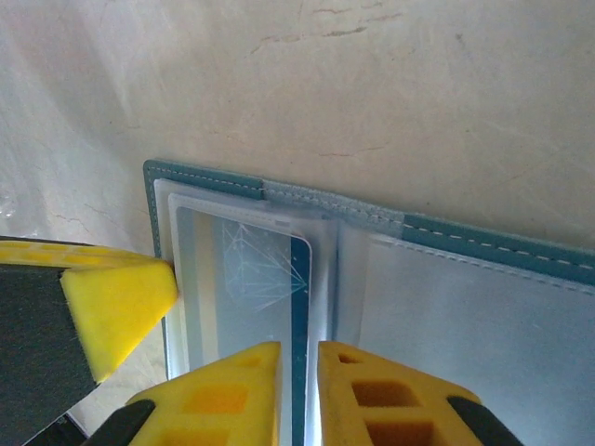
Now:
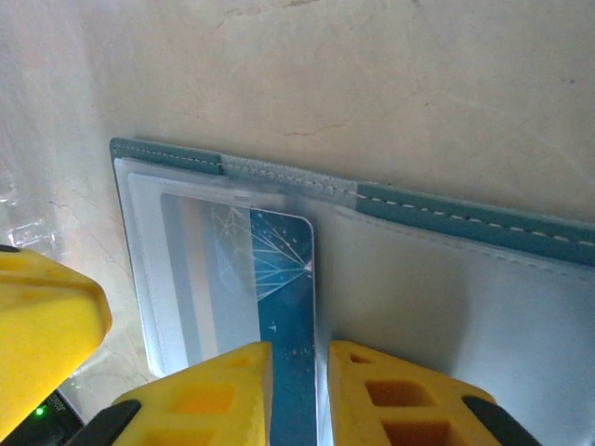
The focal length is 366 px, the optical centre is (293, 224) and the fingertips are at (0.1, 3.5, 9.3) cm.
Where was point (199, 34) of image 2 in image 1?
[232, 58]
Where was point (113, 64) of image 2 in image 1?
[136, 82]
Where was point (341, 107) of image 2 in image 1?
[380, 131]
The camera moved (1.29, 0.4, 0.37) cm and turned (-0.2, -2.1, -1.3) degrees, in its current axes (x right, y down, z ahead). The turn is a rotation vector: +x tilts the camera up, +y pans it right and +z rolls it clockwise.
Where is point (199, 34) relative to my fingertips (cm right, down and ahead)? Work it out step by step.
Match in image 1: (232, 58)
Lens distortion: small
With the camera's turn undone = (232, 58) rotated by (0.2, 2.1, 1.3) degrees = (249, 56)
Shift in x = 249 - 199 = 50 px
Pixels from centre = 249 - 293 = -44 px
Depth = (focal length * move right - pixels from centre * move ahead) / shift = (366 * 1.29 - (-44) * 0.37) / 50 = (472.14 - (-16.28)) / 50 = 488.42 / 50 = 9.8 cm
Right of the camera = (x - centre x) * depth / focal length = (199 - 293) * 9.8 / 366 = -2.5 cm
Down from the camera = (y - centre y) * depth / focal length = (34 - 224) * 9.8 / 366 = -5.1 cm
From the fingertips = (right, down, depth) - fingertips = (-2.5, -5.1, 9.8) - (0.1, 3.5, 9.3) = (-2.6, -8.6, 0.5) cm
Between the fingers? no
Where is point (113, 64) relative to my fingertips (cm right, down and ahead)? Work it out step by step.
Match in image 1: (136, 82)
Lens distortion: small
With the camera's turn undone = (136, 82) rotated by (0.2, 2.1, 1.3) degrees = (155, 79)
Shift in x = 155 - 113 = 42 px
Pixels from centre = 155 - 293 = -138 px
Depth = (focal length * move right - pixels from centre * move ahead) / shift = (366 * 1.29 - (-138) * 0.37) / 42 = (472.14 - (-51.06)) / 42 = 523.2 / 42 = 12.5 cm
Right of the camera = (x - centre x) * depth / focal length = (113 - 293) * 12.5 / 366 = -6.1 cm
Down from the camera = (y - centre y) * depth / focal length = (64 - 224) * 12.5 / 366 = -5.5 cm
From the fingertips = (right, down, depth) - fingertips = (-6.1, -5.5, 12.5) - (0.1, 3.5, 9.3) = (-6.2, -9.0, 3.2) cm
Between the fingers? no
